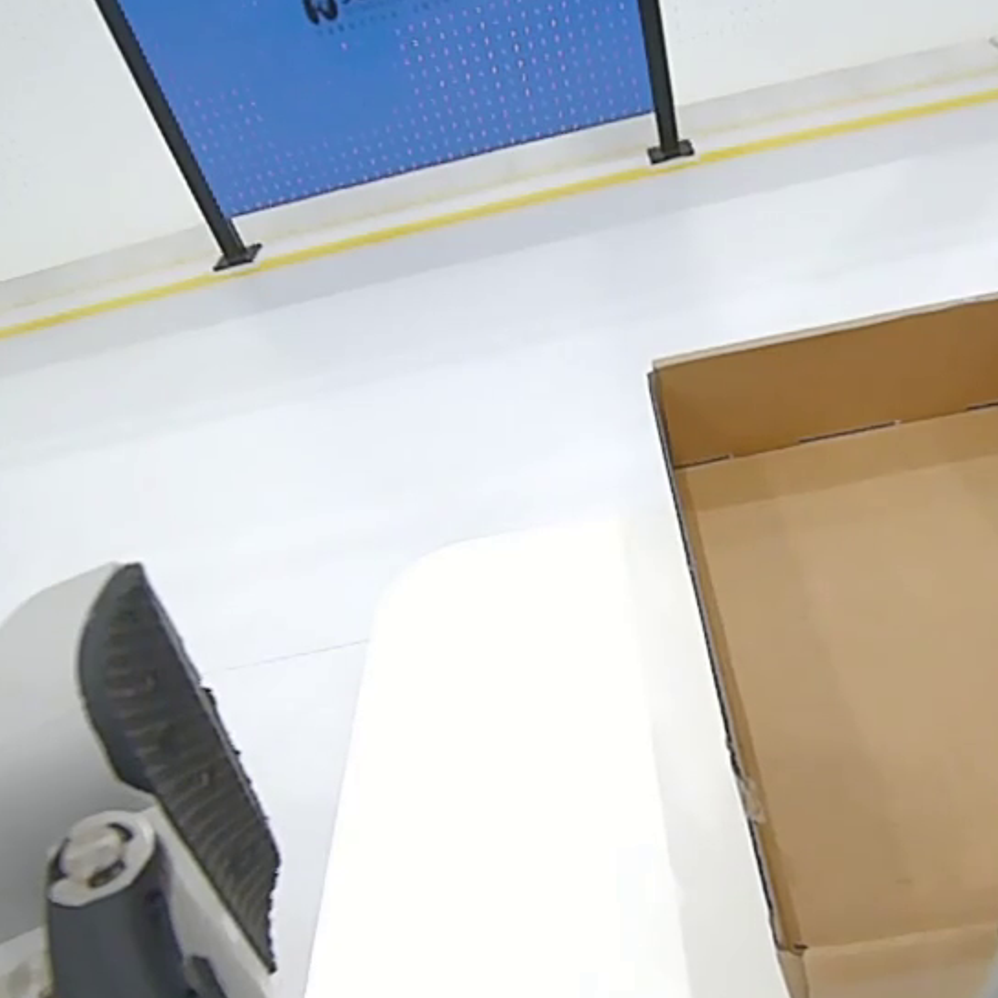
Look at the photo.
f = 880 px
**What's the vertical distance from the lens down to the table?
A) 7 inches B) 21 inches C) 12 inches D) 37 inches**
C) 12 inches

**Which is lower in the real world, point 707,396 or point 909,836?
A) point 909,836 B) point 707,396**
A) point 909,836

